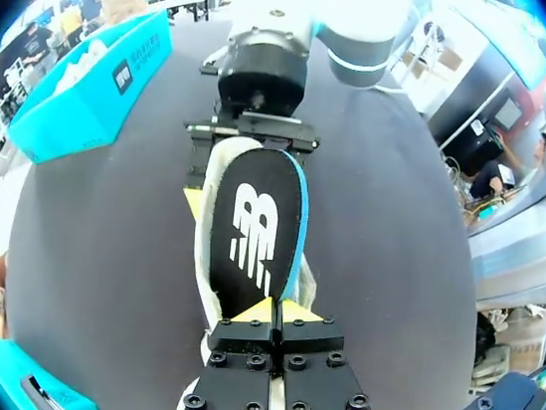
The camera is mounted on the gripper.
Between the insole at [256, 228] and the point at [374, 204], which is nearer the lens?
the insole at [256, 228]
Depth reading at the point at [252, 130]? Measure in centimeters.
18.5 centimetres
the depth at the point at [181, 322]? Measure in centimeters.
18.6 centimetres
